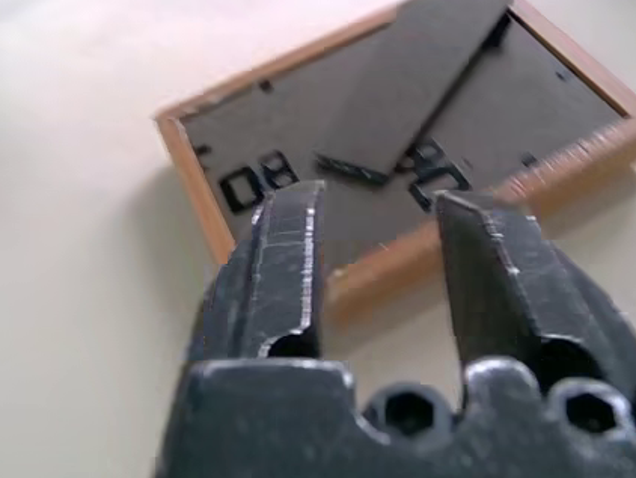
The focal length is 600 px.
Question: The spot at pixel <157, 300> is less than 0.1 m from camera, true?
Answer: No

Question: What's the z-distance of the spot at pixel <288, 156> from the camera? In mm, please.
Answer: Looks like 229 mm.

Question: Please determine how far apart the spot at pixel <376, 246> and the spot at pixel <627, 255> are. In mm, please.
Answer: Approximately 95 mm.

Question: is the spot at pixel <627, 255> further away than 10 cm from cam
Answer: Yes

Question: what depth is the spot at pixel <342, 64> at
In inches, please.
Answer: That's 9.9 in.

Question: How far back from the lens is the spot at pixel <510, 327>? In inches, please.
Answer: Estimated at 2.8 in.

